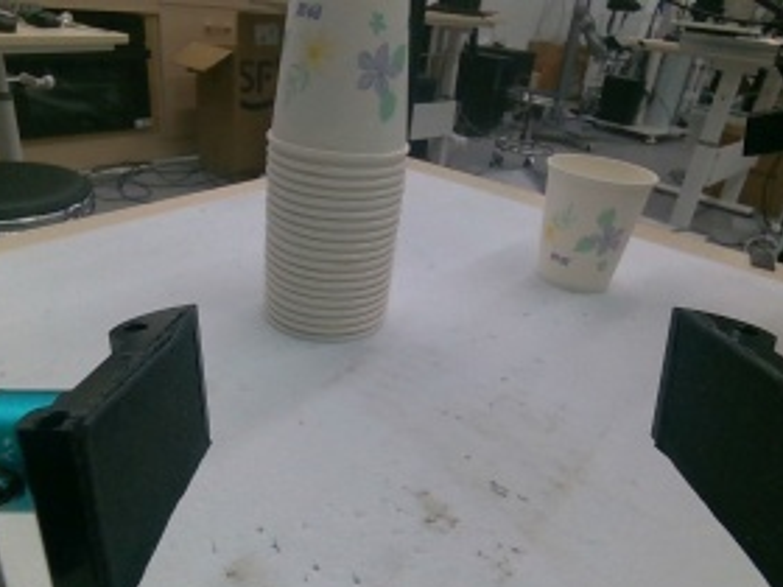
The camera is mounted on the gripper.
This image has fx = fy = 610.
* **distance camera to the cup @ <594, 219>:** 39.4 centimeters
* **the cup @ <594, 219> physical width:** 5.7 centimeters
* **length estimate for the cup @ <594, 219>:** 9.8 centimeters
